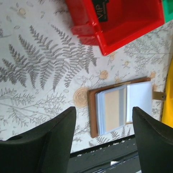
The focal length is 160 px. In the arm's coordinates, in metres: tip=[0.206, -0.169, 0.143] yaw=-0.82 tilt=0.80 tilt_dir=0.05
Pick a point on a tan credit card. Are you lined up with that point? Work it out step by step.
Tan credit card: at (112, 110)
Where the gripper would land if lowered straight down: (61, 80)
Gap right in the picture ~ 0.095 m
Gap up in the picture ~ -0.072 m
Picture right, in the arm's axes = (cos(yaw), sin(yaw)) = (cos(-0.82), sin(-0.82)) = (0.682, -0.731)
Picture up, in the arm's axes = (-sin(yaw), cos(yaw)) = (0.731, 0.682)
Move = gap right * picture right + gap up * picture up = 0.095 * (0.682, -0.731) + (-0.072) * (0.731, 0.682) = (0.012, -0.119) m
Target = tip + move = (0.206, -0.169) + (0.012, -0.119) = (0.218, -0.288) m
Length of the move = sqrt(0.012**2 + (-0.119)**2) = 0.120 m
Lined up (within 0.02 m)? 0.120 >= 0.02, so no
